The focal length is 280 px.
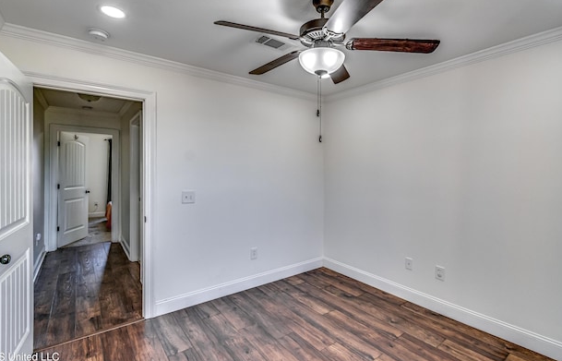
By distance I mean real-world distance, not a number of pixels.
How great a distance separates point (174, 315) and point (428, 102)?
10.8 ft

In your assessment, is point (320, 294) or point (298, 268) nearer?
point (320, 294)

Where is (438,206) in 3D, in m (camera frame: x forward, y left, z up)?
(2.77, -1.56, -0.26)

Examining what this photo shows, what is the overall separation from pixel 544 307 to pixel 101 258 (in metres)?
5.38

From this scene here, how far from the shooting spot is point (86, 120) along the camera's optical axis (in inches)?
192

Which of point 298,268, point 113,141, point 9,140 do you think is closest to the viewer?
point 9,140

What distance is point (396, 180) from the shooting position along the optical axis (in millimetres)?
3133

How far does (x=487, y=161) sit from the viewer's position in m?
2.45

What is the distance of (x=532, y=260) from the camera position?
7.26ft

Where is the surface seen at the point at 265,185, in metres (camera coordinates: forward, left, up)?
(3.44, 0.20, -0.06)

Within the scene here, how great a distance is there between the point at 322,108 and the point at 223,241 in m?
2.26

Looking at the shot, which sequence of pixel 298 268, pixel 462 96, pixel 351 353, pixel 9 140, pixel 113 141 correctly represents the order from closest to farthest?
pixel 9 140, pixel 351 353, pixel 462 96, pixel 298 268, pixel 113 141

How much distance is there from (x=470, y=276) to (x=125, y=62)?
12.0 feet

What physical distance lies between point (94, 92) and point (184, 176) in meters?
1.04

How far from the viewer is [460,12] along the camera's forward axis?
1.83 m

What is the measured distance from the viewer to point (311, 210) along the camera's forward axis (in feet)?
12.8

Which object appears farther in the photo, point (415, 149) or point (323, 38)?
point (415, 149)

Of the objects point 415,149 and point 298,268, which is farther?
point 298,268

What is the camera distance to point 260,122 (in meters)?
3.37

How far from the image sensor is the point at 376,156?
3.33 metres

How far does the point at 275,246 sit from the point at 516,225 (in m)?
2.41

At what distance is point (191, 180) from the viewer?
2.87 metres

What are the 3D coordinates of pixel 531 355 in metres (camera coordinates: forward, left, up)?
(2.12, -1.89, -1.33)
